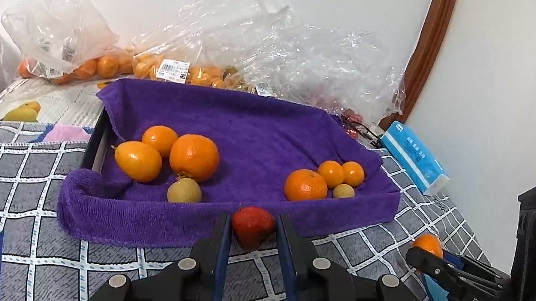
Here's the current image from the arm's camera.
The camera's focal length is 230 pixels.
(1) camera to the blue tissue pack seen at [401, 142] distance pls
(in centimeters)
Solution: About 38.7 centimeters
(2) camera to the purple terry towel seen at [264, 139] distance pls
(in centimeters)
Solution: About 30.1 centimeters
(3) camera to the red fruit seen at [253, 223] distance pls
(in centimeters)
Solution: About 11.2 centimeters
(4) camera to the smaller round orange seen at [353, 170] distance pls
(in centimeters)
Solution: About 26.3 centimeters
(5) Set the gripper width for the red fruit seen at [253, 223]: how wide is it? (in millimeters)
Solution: About 22 millimeters
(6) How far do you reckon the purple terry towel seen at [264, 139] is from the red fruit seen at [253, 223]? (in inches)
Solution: About 7.8 inches
